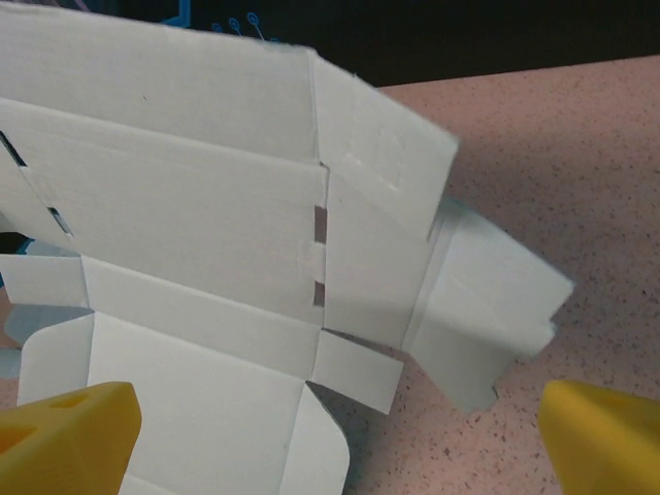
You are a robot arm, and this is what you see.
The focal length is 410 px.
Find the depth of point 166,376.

about 242 mm

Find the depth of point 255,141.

about 129 mm

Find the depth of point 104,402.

about 81 mm

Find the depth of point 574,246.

about 300 mm

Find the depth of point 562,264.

about 297 mm

